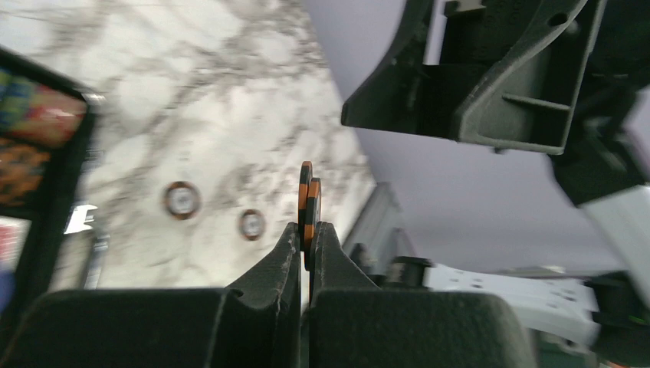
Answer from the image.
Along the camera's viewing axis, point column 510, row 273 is 780mm out.
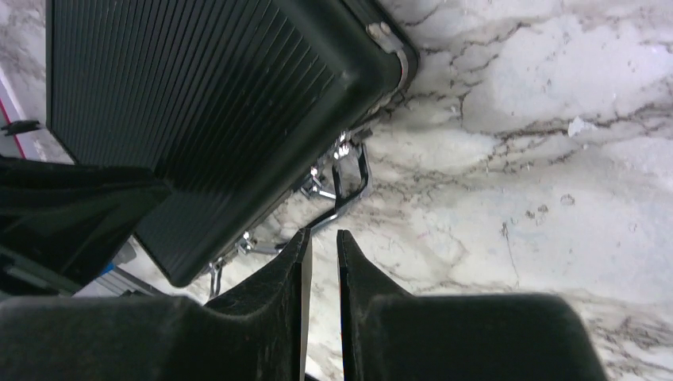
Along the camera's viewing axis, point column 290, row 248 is 118mm out.
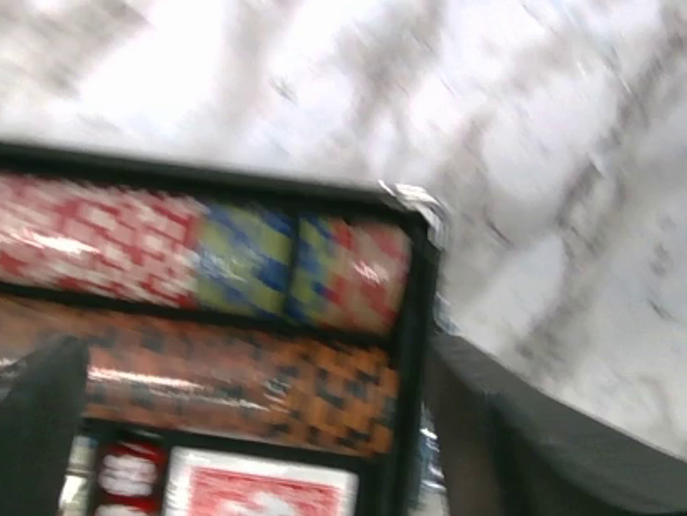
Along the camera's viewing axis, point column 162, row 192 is 259mm out.
